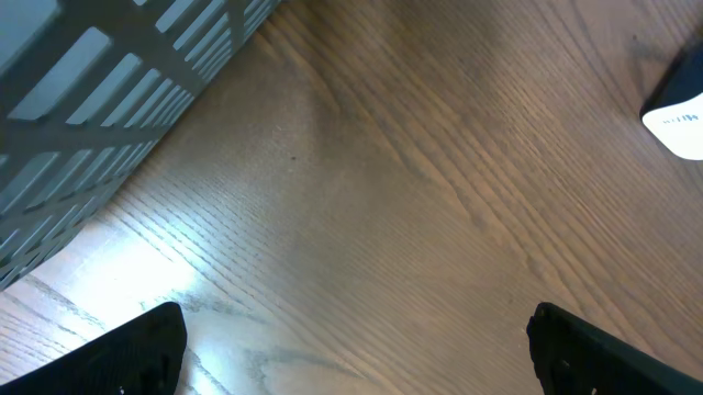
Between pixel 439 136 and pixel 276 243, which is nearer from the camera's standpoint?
pixel 276 243

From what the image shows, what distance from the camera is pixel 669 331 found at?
16.78 inches

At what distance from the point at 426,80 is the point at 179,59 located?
21.4cm

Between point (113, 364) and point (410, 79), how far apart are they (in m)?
0.294

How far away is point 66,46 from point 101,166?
11.3 cm

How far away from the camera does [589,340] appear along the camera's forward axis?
7.0 cm

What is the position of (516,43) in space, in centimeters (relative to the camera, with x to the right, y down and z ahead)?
(15.3, -14.6, 33.2)

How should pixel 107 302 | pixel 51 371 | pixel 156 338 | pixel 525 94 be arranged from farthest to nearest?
pixel 525 94, pixel 107 302, pixel 156 338, pixel 51 371

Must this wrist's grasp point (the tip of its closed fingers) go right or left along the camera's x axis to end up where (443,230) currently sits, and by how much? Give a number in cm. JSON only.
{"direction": "right", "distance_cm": 8.5}

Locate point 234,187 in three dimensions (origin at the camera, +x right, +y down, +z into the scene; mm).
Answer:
(-97, -9, 290)

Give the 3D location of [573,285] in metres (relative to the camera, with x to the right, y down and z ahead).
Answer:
(0.239, 0.095, 0.384)

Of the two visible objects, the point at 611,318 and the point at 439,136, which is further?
the point at 611,318

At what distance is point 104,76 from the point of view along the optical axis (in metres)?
0.114

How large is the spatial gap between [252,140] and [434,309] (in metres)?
0.231

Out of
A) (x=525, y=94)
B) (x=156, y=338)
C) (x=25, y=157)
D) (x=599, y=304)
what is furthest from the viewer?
(x=599, y=304)

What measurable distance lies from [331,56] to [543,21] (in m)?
0.210

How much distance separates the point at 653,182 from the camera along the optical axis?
1.286 feet

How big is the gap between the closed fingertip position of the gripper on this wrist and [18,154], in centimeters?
10.8

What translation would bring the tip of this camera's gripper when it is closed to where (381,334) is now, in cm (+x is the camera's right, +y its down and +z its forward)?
(2.7, 9.5, 24.3)

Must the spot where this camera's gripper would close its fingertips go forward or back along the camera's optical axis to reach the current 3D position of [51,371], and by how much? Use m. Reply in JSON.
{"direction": "back", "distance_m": 0.033}

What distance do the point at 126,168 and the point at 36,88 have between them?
0.166 m

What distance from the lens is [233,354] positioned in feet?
1.009

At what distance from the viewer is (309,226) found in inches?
12.14

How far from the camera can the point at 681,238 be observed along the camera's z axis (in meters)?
0.412

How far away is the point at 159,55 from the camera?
13.9cm

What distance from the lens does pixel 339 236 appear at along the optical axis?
1.036ft
